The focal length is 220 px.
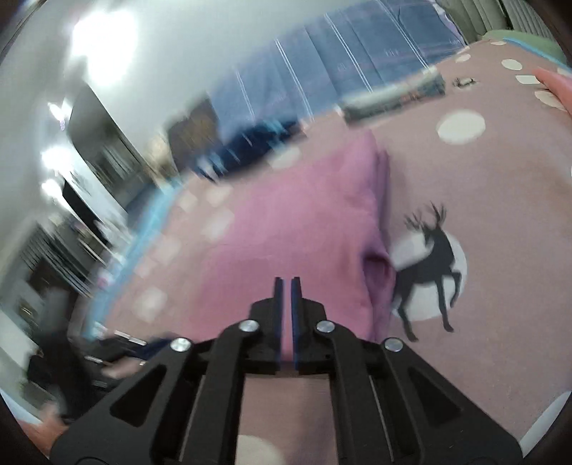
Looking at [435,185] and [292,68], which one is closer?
[435,185]

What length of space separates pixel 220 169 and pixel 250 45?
1.01m

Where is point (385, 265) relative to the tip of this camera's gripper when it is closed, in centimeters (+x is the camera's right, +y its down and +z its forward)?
(7.3, -0.7, 2.3)

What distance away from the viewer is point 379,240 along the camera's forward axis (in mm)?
165

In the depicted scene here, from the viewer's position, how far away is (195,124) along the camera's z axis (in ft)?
4.10

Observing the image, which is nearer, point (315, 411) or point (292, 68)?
point (315, 411)

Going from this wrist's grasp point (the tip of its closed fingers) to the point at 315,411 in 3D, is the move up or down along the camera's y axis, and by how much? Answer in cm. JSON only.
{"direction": "down", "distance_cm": 8.2}

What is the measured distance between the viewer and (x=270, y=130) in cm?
48.6

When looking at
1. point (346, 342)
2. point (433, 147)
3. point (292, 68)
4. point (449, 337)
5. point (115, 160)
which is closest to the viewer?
point (346, 342)

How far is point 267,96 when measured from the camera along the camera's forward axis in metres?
1.00

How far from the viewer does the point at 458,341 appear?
85 millimetres

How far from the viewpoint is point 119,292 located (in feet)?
1.86

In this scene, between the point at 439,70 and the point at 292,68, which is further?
the point at 292,68

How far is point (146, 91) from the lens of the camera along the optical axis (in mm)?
1247

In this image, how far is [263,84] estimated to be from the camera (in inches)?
39.29

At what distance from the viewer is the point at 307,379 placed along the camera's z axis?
0.402ft

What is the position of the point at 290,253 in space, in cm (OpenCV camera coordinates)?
(0.4, 2.6, 21.3)

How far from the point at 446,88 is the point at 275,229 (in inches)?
16.00

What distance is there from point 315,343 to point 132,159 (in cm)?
443.5

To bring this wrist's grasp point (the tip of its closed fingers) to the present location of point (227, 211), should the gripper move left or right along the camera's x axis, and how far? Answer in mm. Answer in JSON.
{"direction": "left", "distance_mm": 118}

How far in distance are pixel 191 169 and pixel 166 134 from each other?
0.40 meters

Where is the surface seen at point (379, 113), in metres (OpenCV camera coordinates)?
(0.166, -0.201, 0.328)

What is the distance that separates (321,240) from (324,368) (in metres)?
0.14

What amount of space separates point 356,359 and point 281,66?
1229 millimetres

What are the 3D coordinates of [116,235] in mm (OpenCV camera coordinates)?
(-2563, 142, 2577)

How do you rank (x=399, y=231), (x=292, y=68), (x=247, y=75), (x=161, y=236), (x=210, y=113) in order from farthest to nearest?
(x=210, y=113)
(x=247, y=75)
(x=292, y=68)
(x=161, y=236)
(x=399, y=231)

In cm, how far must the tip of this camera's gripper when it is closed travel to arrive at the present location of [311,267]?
5.9
